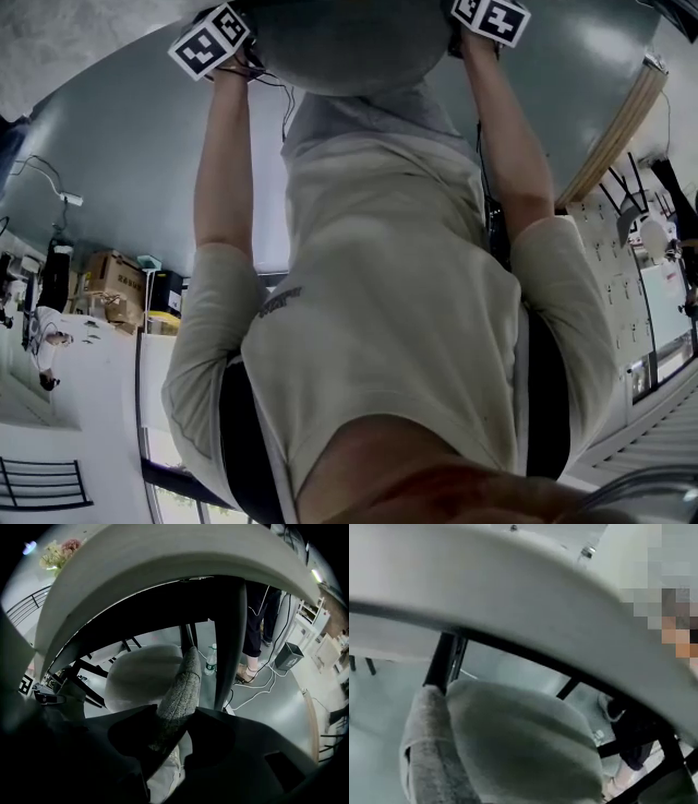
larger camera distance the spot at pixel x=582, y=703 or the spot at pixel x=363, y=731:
the spot at pixel x=582, y=703
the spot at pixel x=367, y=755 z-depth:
443 mm
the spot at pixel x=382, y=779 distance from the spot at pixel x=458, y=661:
547 mm
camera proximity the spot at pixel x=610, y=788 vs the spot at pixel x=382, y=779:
the spot at pixel x=382, y=779
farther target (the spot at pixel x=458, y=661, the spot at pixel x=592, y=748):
the spot at pixel x=458, y=661
